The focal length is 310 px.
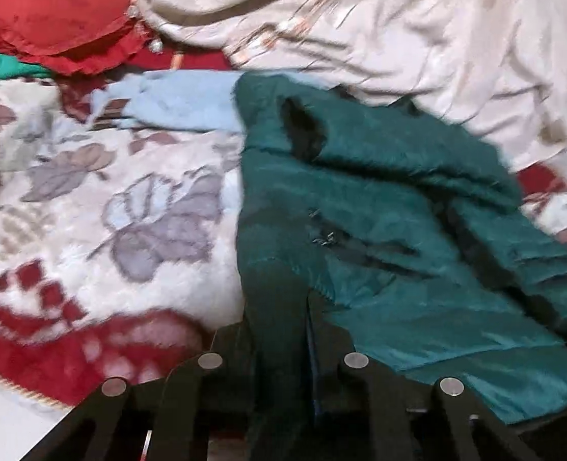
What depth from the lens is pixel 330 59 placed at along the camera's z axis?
0.526m

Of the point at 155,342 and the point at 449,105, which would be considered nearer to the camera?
the point at 155,342

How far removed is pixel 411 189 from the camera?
340 millimetres

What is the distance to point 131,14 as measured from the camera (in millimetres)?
421

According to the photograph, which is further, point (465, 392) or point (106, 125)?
point (106, 125)

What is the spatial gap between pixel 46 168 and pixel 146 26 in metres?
0.334

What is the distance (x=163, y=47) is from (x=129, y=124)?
212mm

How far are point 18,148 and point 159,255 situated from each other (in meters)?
0.277

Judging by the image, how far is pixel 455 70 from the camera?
571 millimetres

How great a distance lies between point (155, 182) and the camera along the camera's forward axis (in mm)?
307

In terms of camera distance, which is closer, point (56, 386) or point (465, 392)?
point (465, 392)

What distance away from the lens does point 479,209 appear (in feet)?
1.186

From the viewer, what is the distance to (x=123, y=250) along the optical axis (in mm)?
242

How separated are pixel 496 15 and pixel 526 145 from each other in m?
0.342

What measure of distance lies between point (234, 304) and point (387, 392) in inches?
6.96

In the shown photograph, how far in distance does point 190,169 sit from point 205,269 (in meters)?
0.136

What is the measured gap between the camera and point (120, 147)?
1.161 feet

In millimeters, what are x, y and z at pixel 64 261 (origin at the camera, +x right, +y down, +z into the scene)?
(-188, 27, 222)

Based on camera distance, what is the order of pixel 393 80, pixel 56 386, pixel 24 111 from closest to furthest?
pixel 56 386 < pixel 24 111 < pixel 393 80

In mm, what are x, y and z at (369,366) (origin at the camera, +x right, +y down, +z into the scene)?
(23, 36, 75)

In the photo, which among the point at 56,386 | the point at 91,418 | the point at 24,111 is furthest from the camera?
the point at 24,111

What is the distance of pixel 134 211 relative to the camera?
27.3cm

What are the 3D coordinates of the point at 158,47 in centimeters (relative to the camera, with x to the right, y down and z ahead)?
(-23.1, -33.8, 47.6)
